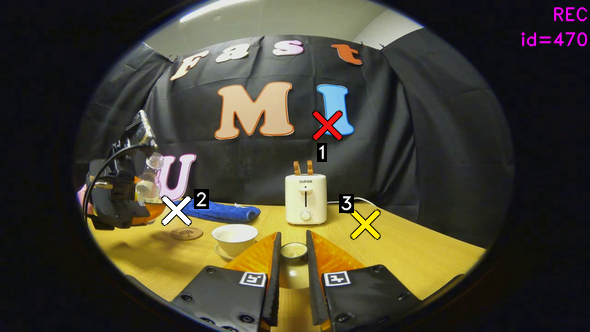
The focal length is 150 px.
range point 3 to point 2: 71.1 cm
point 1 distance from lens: 70.5 cm
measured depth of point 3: 40.8 cm
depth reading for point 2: 43.8 cm
